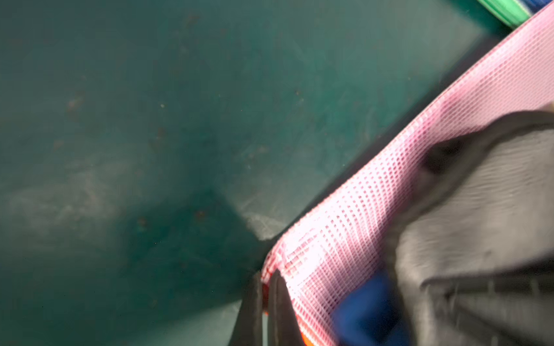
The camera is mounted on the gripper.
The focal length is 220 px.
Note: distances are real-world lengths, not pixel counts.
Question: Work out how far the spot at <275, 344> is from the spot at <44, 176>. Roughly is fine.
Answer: The estimated distance from the spot at <44, 176> to the spot at <275, 344> is 8 cm.

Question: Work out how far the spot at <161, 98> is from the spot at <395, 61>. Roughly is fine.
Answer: The estimated distance from the spot at <395, 61> to the spot at <161, 98> is 10 cm.

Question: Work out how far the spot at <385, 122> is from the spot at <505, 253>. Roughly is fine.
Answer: The estimated distance from the spot at <505, 253> to the spot at <385, 122> is 8 cm.

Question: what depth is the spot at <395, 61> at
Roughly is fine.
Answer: The depth at the spot at <395, 61> is 10 cm.

